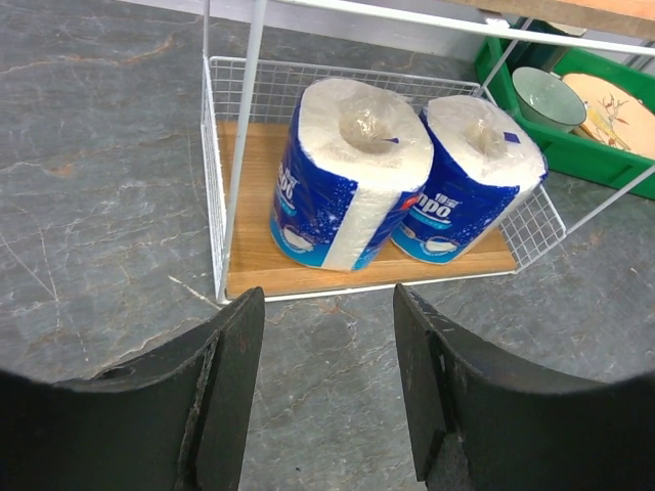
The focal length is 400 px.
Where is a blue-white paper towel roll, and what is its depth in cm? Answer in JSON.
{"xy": [355, 164], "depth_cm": 25.6}
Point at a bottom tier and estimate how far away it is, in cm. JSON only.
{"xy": [258, 265], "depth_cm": 32.8}
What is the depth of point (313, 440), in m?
0.28
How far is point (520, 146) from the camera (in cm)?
32.0
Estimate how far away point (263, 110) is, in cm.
43.7
